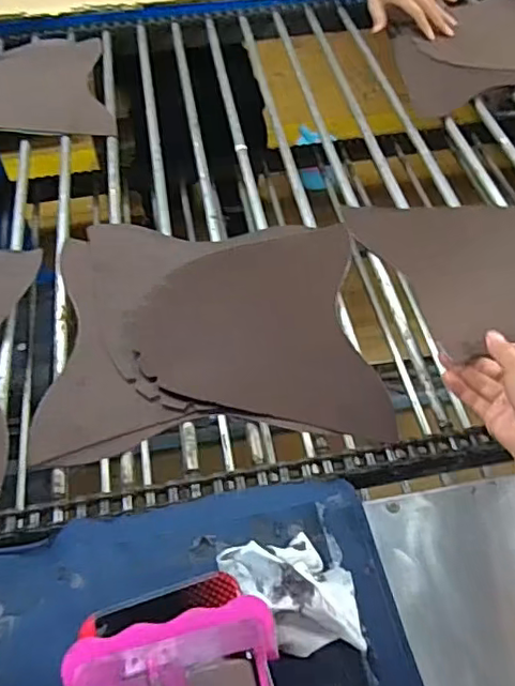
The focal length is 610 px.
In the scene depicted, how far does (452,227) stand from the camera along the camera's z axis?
2.257 feet

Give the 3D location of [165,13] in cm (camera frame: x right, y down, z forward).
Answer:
(-15.6, -55.7, 99.4)

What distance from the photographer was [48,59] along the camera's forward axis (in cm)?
90.8

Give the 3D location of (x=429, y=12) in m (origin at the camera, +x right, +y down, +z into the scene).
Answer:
(0.267, -0.513, 0.913)

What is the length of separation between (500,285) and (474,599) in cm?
32.9

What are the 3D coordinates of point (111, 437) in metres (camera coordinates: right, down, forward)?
(-0.127, 0.081, 0.534)

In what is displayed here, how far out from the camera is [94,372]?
1.890ft

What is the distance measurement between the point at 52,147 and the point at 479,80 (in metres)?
0.607

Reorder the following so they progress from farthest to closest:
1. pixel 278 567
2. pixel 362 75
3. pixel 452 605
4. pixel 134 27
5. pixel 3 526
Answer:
pixel 134 27, pixel 362 75, pixel 3 526, pixel 452 605, pixel 278 567

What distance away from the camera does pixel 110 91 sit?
860 mm

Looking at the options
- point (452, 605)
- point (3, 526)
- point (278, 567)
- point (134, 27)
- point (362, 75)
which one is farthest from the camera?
point (134, 27)

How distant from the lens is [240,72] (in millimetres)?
903

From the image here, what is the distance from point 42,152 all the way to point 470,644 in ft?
2.366

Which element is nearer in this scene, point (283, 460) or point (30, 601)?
point (30, 601)

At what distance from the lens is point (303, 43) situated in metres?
0.944

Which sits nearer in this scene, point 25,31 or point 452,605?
point 452,605

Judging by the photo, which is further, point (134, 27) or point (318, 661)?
point (134, 27)

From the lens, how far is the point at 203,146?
2.571 ft

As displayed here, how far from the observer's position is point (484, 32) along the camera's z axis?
0.925 m

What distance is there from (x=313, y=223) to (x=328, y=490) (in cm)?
33.4

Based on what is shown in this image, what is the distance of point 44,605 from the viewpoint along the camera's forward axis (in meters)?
0.440

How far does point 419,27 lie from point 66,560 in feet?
2.895

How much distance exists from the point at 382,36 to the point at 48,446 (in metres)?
0.788
